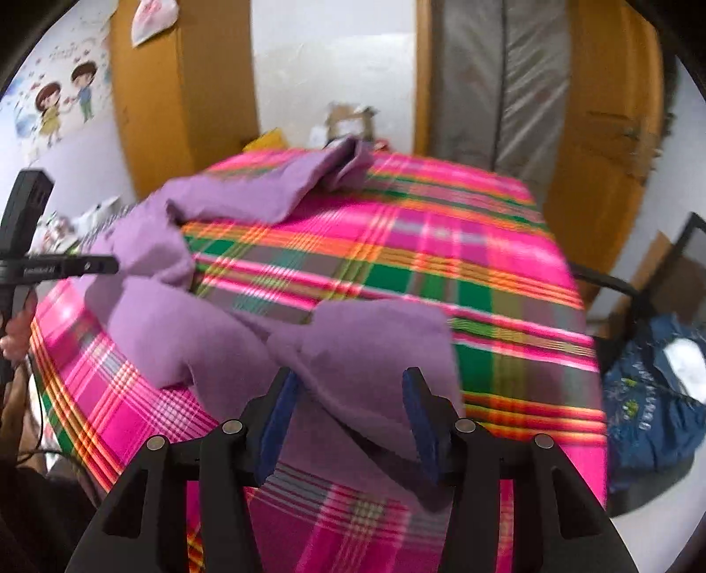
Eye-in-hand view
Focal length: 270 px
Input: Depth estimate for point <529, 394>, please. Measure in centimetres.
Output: around 15.2 centimetres
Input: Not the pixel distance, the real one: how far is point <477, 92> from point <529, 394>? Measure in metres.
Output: around 1.645 metres
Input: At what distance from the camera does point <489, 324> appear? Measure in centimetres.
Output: around 19.9 centimetres
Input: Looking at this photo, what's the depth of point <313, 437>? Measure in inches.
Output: around 5.4 inches
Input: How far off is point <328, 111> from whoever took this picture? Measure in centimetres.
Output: around 121.0 centimetres
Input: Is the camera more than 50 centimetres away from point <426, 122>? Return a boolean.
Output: true
